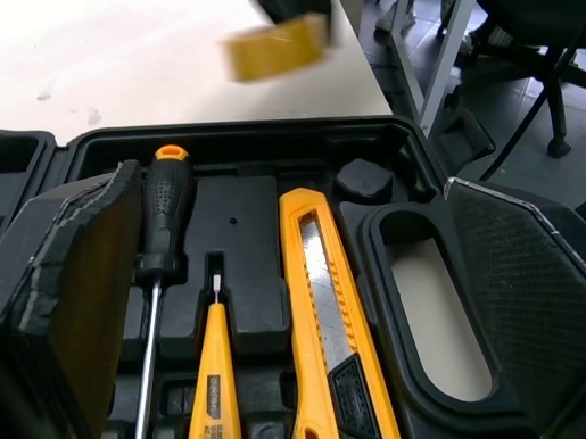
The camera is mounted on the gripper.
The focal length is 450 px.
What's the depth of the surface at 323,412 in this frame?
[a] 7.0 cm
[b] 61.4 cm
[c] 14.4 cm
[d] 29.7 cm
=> c
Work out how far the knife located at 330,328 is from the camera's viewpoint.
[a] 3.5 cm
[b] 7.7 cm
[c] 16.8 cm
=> c
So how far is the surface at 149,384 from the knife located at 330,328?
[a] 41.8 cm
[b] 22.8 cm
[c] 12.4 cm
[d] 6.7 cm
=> d
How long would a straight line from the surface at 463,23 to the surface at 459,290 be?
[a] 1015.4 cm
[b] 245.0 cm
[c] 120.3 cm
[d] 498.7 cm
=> c
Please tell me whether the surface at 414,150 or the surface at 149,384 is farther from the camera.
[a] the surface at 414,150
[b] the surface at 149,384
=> a
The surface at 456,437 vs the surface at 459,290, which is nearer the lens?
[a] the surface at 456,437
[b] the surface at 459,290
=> a
